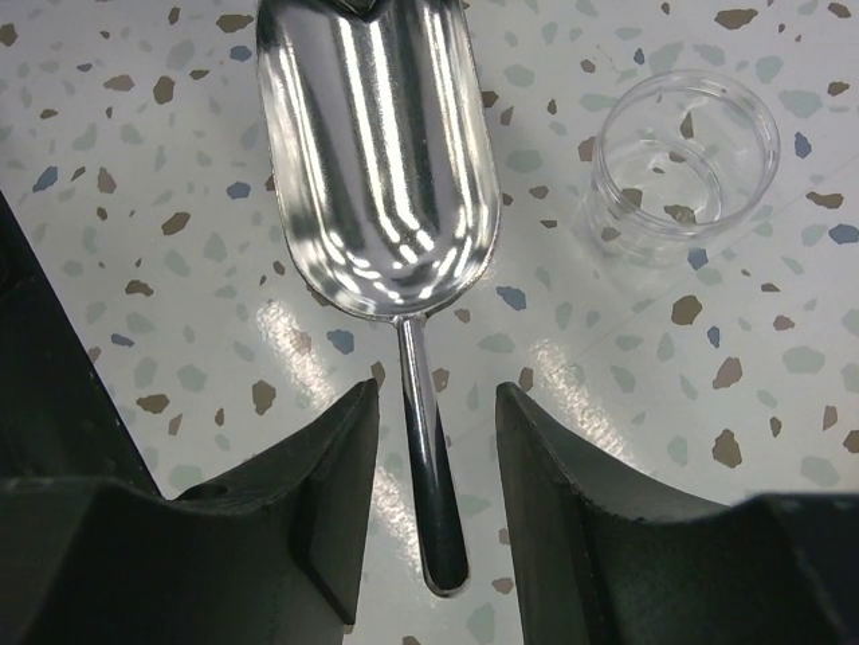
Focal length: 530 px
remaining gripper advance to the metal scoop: 47 millimetres.
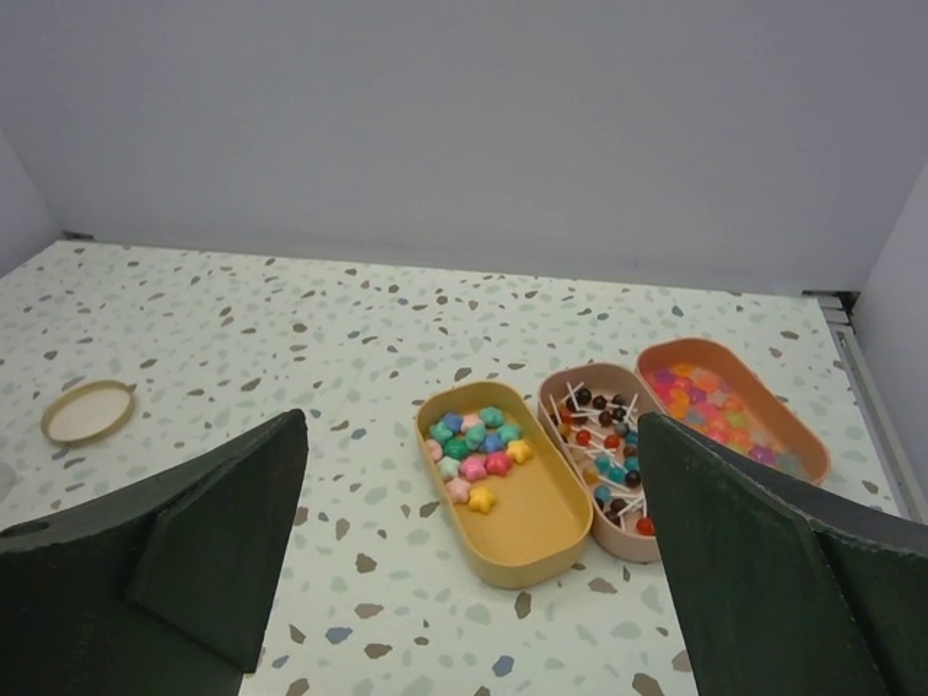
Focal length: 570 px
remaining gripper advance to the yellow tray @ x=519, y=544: 94 millimetres.
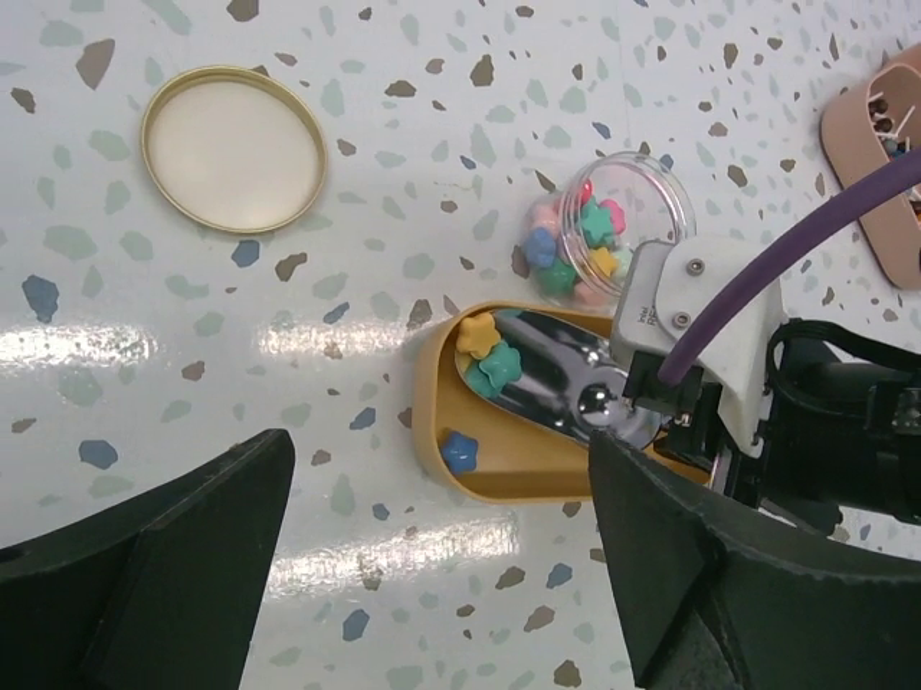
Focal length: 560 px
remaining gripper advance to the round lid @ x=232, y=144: 187 millimetres.
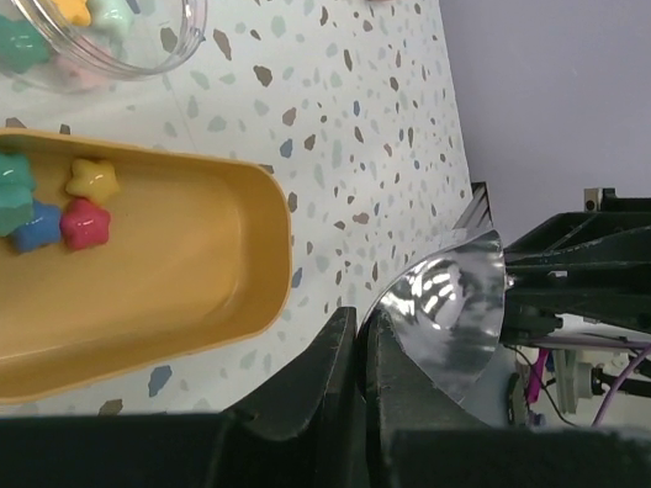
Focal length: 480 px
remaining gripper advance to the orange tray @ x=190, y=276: 94 millimetres.
